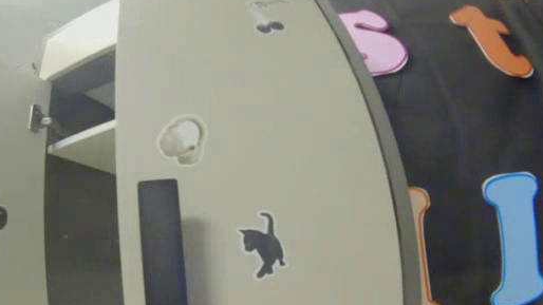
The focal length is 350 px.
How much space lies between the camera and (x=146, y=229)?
216 mm

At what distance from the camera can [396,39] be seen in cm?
74.4

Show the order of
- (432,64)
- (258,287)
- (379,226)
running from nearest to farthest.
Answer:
(258,287) < (379,226) < (432,64)

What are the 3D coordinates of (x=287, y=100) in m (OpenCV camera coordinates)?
(0.017, -0.056, 0.319)

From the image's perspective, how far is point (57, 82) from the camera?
1.780ft

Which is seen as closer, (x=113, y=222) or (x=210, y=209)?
(x=210, y=209)

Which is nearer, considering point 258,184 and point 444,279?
point 258,184

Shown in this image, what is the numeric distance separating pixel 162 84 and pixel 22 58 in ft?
1.42

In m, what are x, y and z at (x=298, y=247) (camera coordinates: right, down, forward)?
(0.024, 0.085, 0.264)

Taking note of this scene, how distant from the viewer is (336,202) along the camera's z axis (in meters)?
0.29

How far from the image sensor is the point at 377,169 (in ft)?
1.04

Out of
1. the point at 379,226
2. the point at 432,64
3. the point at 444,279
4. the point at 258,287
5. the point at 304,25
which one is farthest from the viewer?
the point at 432,64

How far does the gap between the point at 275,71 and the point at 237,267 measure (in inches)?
8.35

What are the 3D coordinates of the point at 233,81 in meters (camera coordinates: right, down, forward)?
(-0.031, -0.075, 0.311)

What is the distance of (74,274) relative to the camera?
0.46 metres

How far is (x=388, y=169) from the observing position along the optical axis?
325 millimetres

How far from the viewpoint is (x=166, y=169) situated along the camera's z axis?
25.7 centimetres

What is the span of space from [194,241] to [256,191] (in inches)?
2.65

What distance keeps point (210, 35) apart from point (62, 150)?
0.36 meters

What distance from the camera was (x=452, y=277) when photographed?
0.57m

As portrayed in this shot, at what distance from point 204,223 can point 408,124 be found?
565 mm

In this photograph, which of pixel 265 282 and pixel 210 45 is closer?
pixel 265 282

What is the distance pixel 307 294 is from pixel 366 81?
0.851 ft
